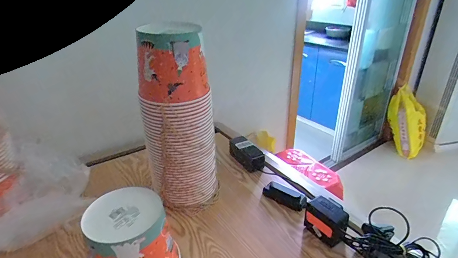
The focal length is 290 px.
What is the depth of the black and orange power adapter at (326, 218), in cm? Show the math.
Edge pixels: (307, 203), (344, 234)
Real size: about 10.4 cm
Apparent size = sqrt((344 - 307)^2 + (234 - 203)^2) = 48 px
Distance from the camera = focal length * real size / apparent size = 290 * 10.4 / 48 = 62.8 cm
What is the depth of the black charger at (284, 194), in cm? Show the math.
Edge pixels: (264, 186), (306, 205)
Real size: about 11.6 cm
Apparent size = sqrt((306 - 264)^2 + (205 - 186)^2) = 46 px
Distance from the camera = focal length * real size / apparent size = 290 * 11.6 / 46 = 73.1 cm
